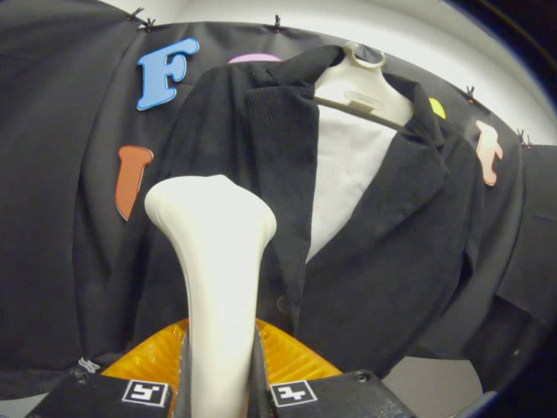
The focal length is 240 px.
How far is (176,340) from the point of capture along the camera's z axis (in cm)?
9.5

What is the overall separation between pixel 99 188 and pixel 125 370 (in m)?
0.832

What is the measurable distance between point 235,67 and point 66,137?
660mm

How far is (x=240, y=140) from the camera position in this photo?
0.744ft

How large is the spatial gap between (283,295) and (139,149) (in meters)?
0.752

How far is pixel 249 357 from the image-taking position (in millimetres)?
93

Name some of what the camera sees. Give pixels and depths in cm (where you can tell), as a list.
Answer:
- white garment steamer [219,273]: 11.2 cm
- white hanger [365,90]
- dark jacket [383,250]: 21.3 cm

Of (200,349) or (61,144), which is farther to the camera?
(61,144)

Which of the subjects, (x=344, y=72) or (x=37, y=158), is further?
(x=37, y=158)

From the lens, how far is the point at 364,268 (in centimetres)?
21.1

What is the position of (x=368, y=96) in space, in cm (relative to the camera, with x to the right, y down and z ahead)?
(11.1, -14.6, 23.4)

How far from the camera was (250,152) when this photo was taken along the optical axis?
0.736 feet

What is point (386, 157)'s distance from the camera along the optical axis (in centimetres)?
21.2

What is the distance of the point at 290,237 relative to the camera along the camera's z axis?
211 mm

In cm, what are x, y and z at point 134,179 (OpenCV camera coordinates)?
(-47.8, -12.5, 70.2)

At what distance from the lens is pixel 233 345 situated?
3.69 inches

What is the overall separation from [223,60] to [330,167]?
73.0cm

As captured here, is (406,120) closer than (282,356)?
No
